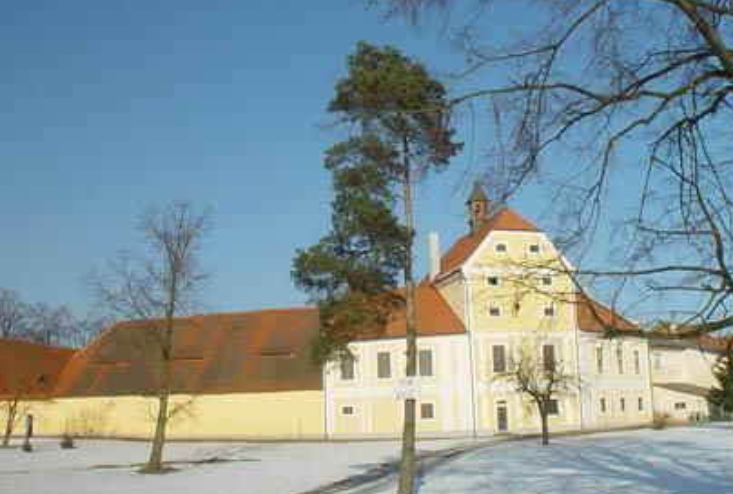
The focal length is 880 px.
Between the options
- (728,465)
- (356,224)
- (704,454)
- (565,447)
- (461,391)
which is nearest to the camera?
(356,224)

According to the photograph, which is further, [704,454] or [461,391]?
[461,391]

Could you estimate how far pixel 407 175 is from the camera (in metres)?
18.0

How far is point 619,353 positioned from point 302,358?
1966 cm

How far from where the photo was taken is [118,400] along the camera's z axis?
5442 cm

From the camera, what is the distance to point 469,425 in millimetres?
50835

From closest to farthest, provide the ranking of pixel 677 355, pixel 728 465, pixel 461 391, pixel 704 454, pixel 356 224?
pixel 356 224, pixel 728 465, pixel 704 454, pixel 461 391, pixel 677 355

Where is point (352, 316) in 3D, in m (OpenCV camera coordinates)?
(-0.31, 1.58, 20.26)

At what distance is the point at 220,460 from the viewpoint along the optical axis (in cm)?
3540

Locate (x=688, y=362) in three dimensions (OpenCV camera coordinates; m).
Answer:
(25.57, 9.11, 70.63)

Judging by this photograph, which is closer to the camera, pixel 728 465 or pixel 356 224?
pixel 356 224

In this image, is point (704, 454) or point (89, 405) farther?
point (89, 405)

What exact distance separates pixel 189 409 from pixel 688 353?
41.6m

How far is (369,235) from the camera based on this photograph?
1889 centimetres

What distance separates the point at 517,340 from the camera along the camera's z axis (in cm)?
5126

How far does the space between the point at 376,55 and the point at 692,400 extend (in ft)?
175

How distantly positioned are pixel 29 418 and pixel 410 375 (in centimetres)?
3067

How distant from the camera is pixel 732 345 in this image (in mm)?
9288

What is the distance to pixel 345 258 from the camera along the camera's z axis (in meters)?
19.5

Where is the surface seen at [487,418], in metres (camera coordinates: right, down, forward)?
(6.90, 9.77, 51.15)

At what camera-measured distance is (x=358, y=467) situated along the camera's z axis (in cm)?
2949

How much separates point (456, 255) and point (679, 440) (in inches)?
1019

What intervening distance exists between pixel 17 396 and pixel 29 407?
354 inches
